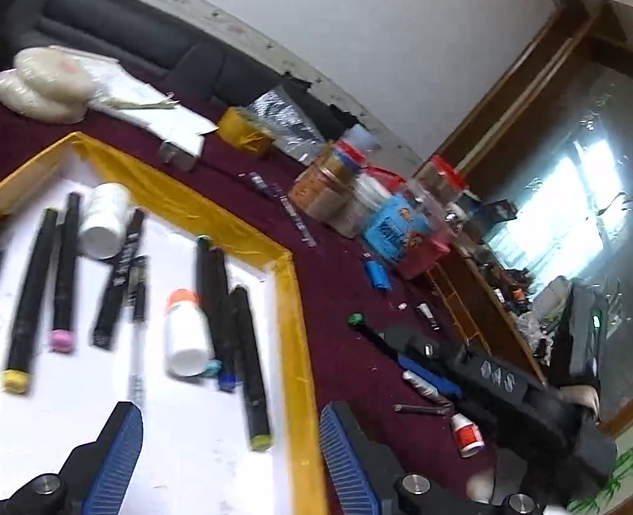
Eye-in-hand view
The dark sofa at <101, 22> lies at roughly 113.0 cm from the camera.
The orange-capped bottle at <185, 331> lies at roughly 21.5 cm from the camera.
The white bottle at <104, 219> lies at roughly 22.5 cm from the camera.
The yellow-ended marker at <249, 363> lies at roughly 25.2 cm from the camera.
The point at <331, 253> lies at roughly 58.4 cm from the camera.
